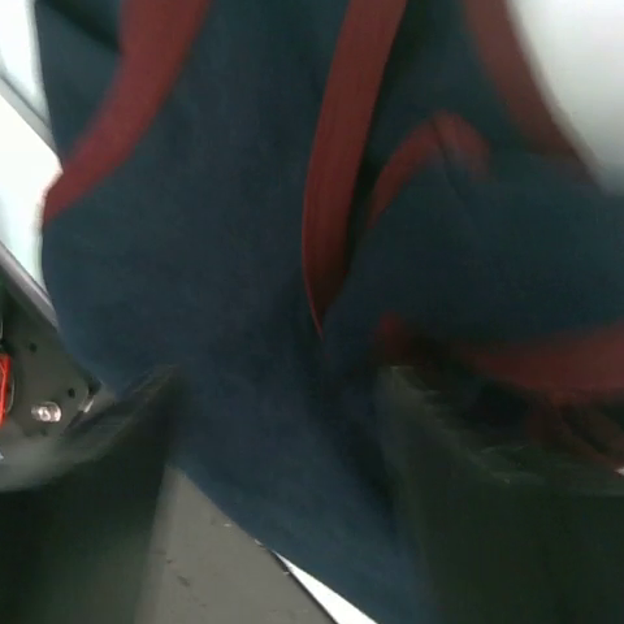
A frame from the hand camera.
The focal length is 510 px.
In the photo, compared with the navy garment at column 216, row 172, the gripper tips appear lower.
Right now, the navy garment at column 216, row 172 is 9.8 cm from the gripper tips.
